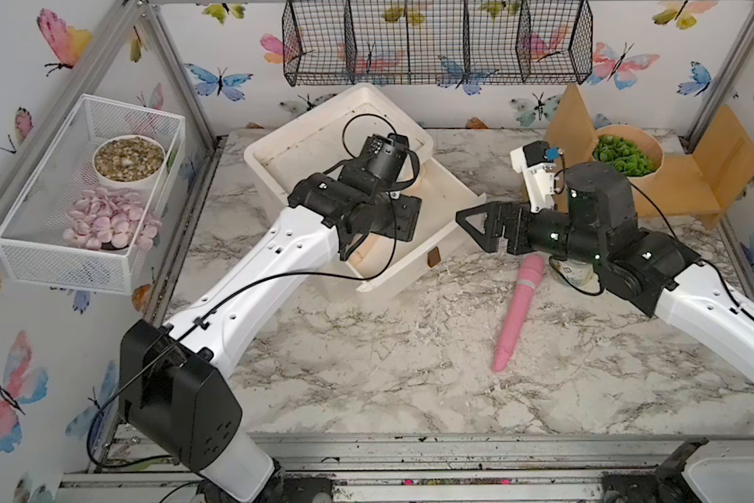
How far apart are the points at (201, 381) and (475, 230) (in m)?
0.382
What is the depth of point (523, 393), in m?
0.859
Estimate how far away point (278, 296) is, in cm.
50.3
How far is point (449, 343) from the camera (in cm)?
91.4
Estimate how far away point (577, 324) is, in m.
0.938
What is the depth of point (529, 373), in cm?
88.2
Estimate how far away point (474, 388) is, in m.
0.866
